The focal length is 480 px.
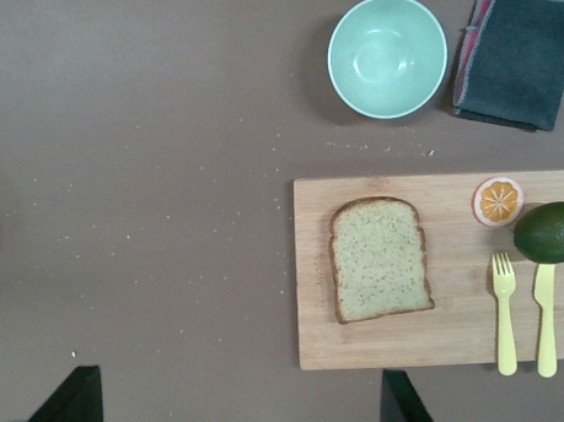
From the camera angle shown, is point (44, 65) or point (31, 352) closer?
point (44, 65)

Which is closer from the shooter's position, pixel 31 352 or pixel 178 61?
pixel 178 61

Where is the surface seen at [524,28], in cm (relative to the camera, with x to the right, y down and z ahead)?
(26.0, -19.6, 50.8)

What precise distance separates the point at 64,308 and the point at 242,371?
0.237 metres

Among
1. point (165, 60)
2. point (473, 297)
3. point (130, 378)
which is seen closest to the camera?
point (165, 60)

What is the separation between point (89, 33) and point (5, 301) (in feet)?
1.126

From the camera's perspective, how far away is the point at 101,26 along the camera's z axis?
52.0cm

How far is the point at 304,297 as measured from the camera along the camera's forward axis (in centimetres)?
57.1

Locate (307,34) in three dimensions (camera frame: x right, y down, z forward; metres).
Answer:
(0.028, -0.195, 0.522)

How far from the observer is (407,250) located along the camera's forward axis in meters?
0.540

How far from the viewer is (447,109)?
0.539 m

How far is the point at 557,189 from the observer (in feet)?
1.787

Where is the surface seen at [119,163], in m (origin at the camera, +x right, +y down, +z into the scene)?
(-0.189, -0.055, 0.551)

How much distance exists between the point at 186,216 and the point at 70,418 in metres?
0.444

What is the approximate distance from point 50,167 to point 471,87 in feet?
1.590

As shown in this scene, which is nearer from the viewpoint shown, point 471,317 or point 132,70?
point 132,70

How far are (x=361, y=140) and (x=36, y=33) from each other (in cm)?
38.4

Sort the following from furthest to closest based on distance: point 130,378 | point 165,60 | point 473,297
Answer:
point 130,378 → point 473,297 → point 165,60

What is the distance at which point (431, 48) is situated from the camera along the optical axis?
1.598 ft

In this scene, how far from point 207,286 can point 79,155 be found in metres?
0.216

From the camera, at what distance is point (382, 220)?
0.538 m

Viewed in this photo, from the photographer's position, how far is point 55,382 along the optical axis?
0.610 meters

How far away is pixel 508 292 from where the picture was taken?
0.559 m
